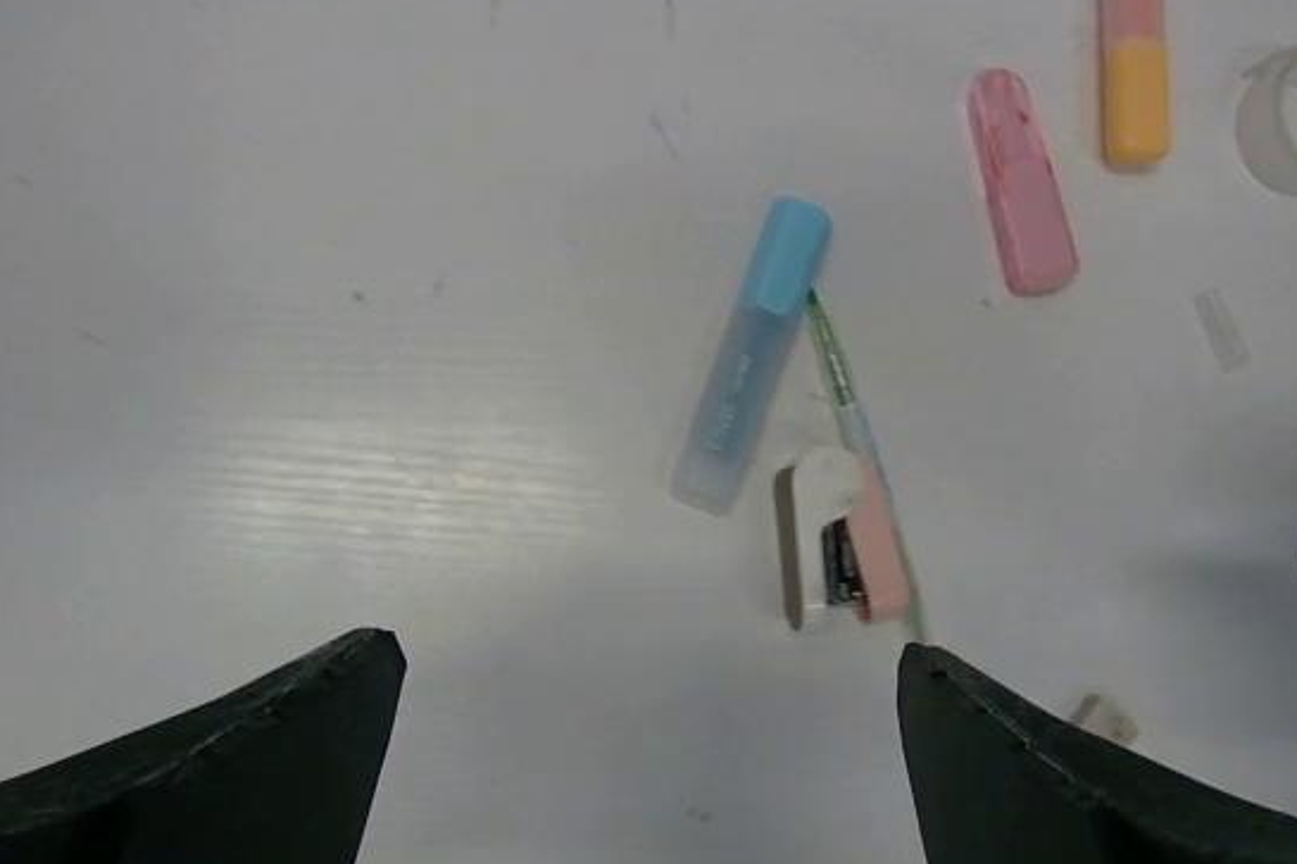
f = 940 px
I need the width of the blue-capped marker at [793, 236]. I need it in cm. 2.2 centimetres or so.
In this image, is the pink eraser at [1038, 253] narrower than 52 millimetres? yes
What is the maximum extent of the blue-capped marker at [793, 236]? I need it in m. About 0.116 metres.
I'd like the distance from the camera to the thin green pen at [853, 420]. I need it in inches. Looks like 13.6 inches.
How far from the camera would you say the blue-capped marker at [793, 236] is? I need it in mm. 332 millimetres.
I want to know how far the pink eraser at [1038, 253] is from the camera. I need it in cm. Around 35.0 centimetres.
